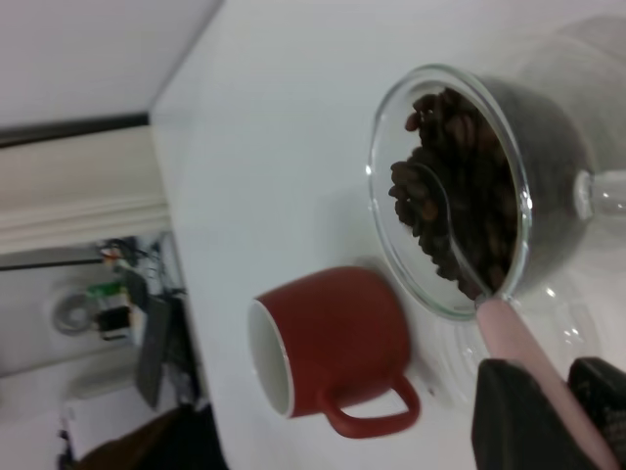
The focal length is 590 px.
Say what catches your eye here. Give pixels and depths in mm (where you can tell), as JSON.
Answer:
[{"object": "red cup", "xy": [333, 352], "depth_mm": 356}, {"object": "clear coffee cup", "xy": [558, 147]}, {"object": "pink spoon", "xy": [524, 352], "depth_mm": 128}]

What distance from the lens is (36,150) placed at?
0.909 m

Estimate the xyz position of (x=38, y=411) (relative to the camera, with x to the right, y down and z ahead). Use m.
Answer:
(-1.376, 0.874, 3.071)

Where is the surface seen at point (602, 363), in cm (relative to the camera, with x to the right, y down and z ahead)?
(5.8, 2.4, 11.9)

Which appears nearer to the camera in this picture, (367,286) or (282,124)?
(367,286)

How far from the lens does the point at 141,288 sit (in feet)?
6.609

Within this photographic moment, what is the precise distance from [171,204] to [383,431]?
0.689m

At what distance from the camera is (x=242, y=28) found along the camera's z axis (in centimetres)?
53.8

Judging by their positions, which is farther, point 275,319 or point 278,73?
point 278,73

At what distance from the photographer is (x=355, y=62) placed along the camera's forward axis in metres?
0.380

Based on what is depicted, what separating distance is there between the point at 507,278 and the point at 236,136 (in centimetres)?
46.0

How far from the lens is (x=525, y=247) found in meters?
0.177

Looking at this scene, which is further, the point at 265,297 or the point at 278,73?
the point at 278,73

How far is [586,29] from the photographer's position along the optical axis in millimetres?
230

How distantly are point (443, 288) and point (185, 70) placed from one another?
582 millimetres

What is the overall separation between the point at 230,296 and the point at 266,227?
203 millimetres

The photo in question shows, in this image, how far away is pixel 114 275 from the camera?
2.705m

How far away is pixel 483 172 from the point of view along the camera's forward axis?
205mm
